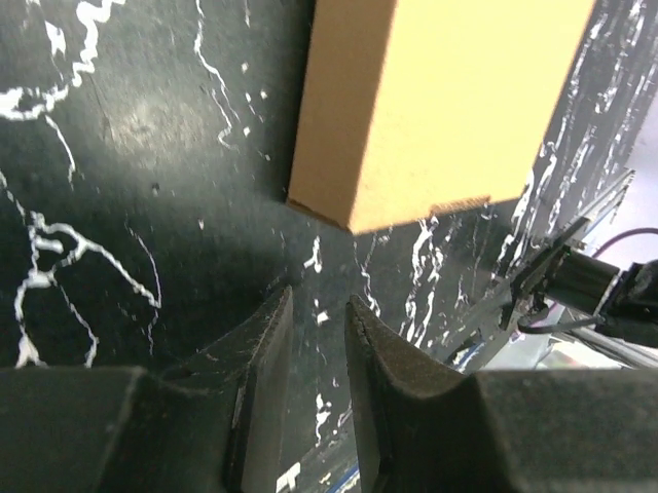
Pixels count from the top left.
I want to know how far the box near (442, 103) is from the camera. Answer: 12.0 cm
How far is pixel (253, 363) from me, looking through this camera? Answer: 8.1 cm
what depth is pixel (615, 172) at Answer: 53.8 cm
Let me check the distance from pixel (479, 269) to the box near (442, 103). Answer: 21.2 cm
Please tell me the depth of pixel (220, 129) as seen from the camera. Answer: 10.8 cm
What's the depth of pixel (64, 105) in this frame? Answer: 8.1 cm
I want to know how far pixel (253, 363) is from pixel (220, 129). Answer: 6.3 cm
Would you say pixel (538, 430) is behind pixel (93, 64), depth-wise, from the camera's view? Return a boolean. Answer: false
